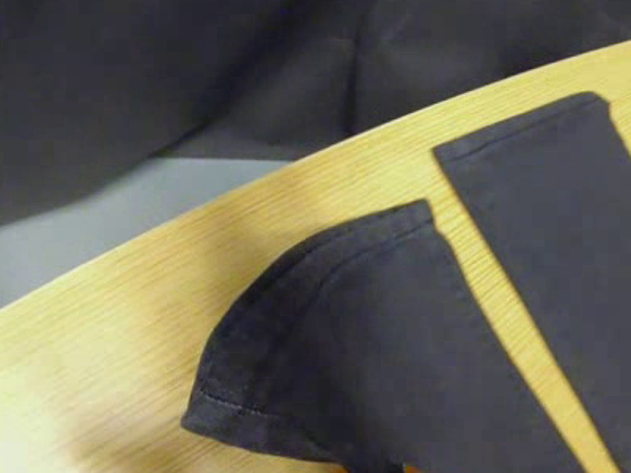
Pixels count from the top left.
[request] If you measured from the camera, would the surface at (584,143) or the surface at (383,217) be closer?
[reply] The surface at (383,217)
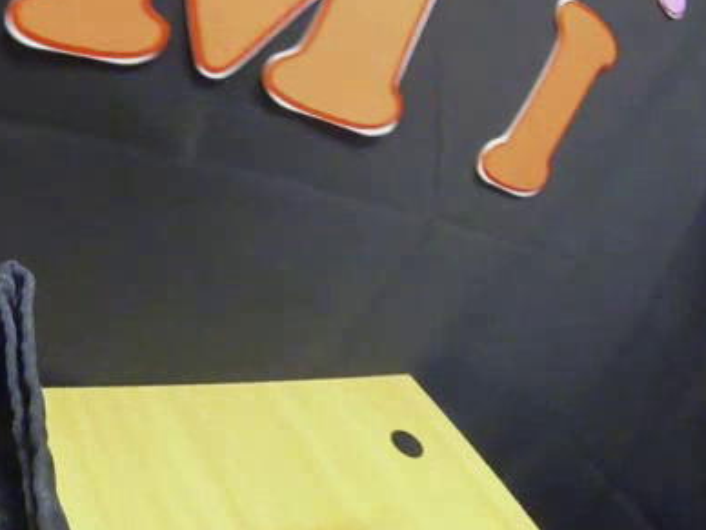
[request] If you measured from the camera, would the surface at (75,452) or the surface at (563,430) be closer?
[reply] The surface at (75,452)
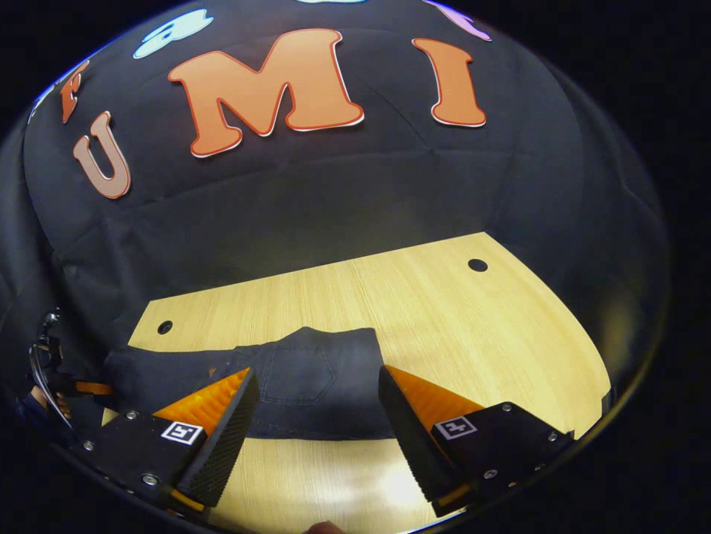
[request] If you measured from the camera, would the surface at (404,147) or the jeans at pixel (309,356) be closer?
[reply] The jeans at pixel (309,356)
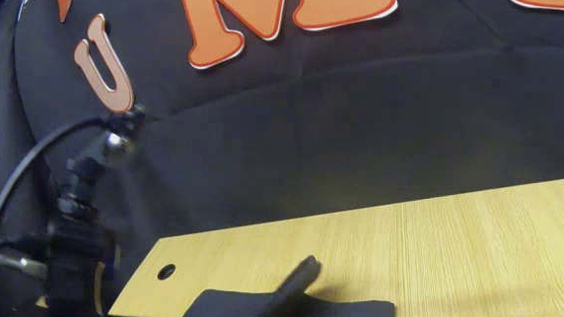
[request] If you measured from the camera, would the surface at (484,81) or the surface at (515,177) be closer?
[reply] The surface at (484,81)
